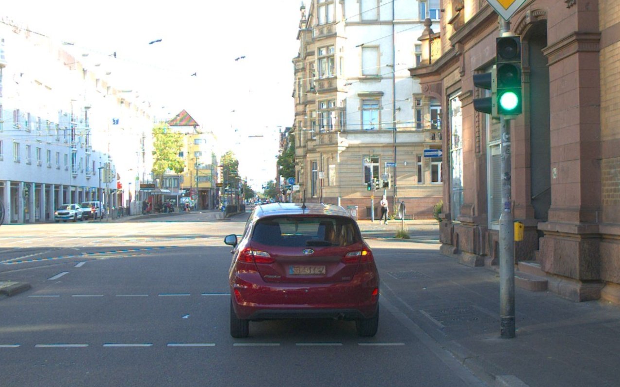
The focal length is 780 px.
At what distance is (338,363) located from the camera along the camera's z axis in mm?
7708

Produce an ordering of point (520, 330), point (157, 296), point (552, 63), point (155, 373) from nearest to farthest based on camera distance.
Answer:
point (155, 373)
point (520, 330)
point (552, 63)
point (157, 296)

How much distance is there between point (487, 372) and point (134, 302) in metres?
6.46

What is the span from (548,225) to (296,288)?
5287mm

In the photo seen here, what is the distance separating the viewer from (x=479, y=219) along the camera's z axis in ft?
52.5

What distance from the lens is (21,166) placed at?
224 ft

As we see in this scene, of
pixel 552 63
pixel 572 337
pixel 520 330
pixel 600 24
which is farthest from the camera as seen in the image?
pixel 552 63

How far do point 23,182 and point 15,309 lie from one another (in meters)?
61.5

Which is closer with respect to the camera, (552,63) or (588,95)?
(588,95)

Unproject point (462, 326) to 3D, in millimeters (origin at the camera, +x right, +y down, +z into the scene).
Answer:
(1858, 1548, 9542)

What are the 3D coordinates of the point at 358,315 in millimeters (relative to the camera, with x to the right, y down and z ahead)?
(502, 1214, 8164)

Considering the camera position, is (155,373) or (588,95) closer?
(155,373)

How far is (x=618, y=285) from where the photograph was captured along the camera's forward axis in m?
10.4

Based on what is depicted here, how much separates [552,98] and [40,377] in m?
8.27

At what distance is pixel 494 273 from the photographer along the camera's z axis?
1459 cm

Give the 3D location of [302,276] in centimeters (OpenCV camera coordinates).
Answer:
(-8, 83, 816)

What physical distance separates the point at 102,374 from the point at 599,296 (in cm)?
681

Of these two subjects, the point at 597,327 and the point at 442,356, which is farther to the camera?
the point at 597,327

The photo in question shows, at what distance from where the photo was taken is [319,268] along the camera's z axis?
323 inches

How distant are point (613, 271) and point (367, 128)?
4962cm

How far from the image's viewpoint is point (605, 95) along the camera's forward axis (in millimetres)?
10688

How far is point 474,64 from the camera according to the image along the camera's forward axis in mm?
16188

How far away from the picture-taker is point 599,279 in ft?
34.8
